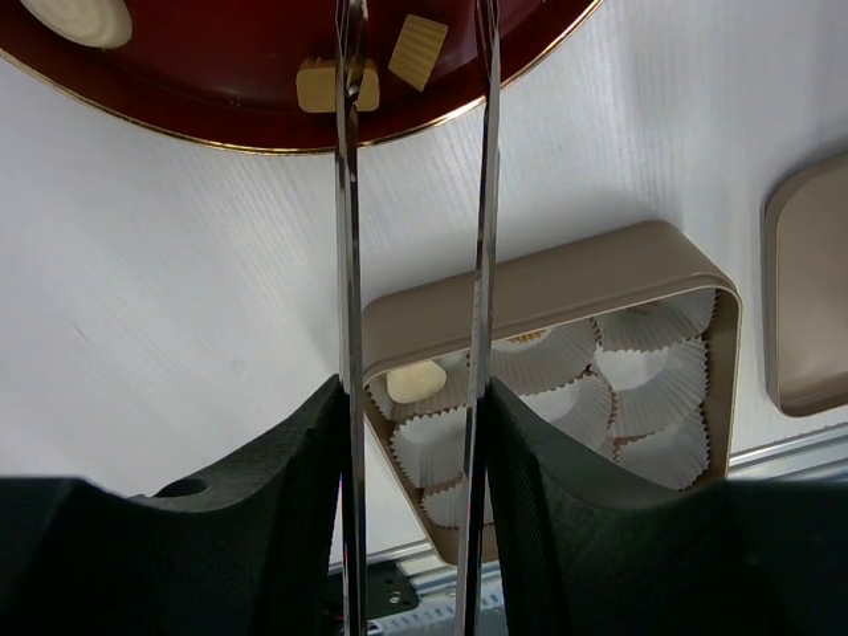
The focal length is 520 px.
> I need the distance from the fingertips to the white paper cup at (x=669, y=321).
The separation between the fingertips and the white paper cup at (x=669, y=321) measures 18.8 centimeters.
